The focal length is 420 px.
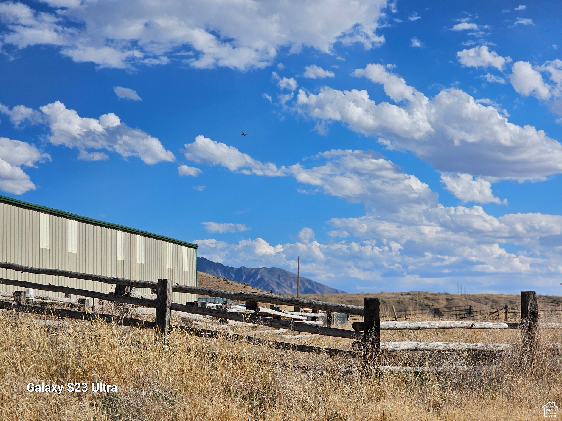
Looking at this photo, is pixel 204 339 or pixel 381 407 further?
pixel 204 339

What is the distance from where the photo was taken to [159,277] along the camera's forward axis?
28031 millimetres

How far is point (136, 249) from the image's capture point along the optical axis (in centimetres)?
2712

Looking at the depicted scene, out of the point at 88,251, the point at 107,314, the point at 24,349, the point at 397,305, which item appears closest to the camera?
the point at 24,349

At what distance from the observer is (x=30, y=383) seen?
5.43 m

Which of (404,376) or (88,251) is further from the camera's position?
(88,251)

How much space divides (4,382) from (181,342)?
2.43 m

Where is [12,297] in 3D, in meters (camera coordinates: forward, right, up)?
(13.16, -8.44, -2.73)

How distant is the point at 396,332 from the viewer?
1183 centimetres

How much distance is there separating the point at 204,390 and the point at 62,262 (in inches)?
749

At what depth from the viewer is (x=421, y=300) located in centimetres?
6606

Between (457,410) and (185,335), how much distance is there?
180 inches

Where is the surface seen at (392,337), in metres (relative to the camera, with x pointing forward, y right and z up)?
(10.97, 2.91, -3.34)

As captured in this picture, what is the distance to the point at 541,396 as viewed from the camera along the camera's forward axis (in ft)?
20.5

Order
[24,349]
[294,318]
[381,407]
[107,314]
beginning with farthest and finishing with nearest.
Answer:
[294,318]
[107,314]
[24,349]
[381,407]

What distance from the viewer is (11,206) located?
19.4 m

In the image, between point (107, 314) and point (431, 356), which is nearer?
point (431, 356)

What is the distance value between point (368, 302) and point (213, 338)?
2.67 metres

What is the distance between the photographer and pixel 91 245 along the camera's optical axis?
23547mm

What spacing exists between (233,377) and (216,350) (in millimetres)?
707

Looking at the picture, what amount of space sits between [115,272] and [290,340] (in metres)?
17.7

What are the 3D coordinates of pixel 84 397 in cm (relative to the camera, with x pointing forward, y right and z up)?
(530, -249, -237)

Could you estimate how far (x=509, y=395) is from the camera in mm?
6340
